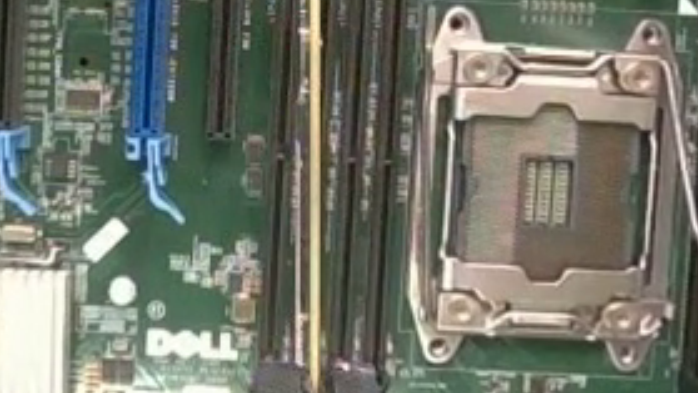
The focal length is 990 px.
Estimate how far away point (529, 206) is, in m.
0.284
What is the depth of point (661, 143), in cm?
28.4
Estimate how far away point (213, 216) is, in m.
0.286
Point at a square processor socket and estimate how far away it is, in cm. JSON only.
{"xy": [546, 158], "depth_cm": 28.4}
